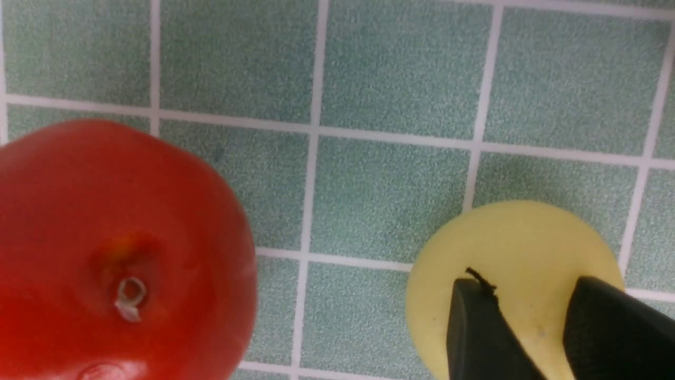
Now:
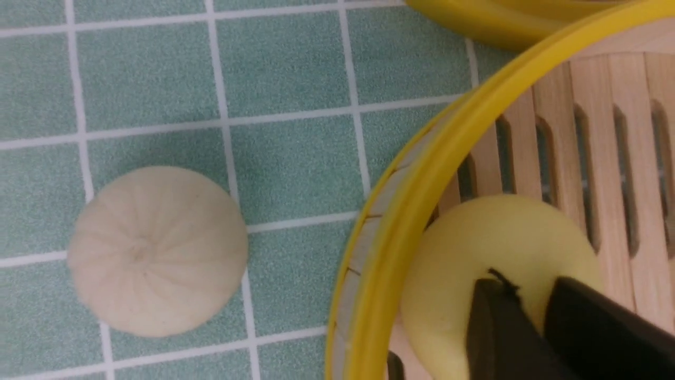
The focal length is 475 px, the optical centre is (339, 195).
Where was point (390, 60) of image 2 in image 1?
out of view
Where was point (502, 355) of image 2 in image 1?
on the gripper
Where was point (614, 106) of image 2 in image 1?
out of view
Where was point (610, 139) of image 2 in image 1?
out of view
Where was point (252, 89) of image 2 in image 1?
out of view
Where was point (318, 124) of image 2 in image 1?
out of view
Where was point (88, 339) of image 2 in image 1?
[639, 125]
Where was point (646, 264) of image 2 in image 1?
out of view
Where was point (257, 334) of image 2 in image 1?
out of view
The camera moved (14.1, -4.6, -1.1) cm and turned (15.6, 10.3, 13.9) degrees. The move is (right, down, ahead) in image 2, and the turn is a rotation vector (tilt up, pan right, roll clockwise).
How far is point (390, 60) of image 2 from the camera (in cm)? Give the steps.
In image 1: out of view, so can't triangulate
Depth: about 18.3 cm
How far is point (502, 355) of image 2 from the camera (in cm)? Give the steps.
In image 1: it moves with the camera, so can't triangulate
Depth: about 8.7 cm
